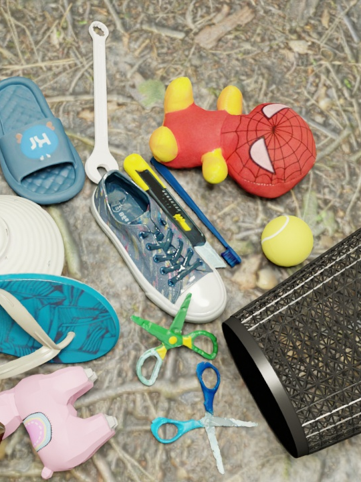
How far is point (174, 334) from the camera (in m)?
0.73
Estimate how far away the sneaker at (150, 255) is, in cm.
76.8
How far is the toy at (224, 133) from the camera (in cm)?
81.7
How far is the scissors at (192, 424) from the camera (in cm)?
72.6
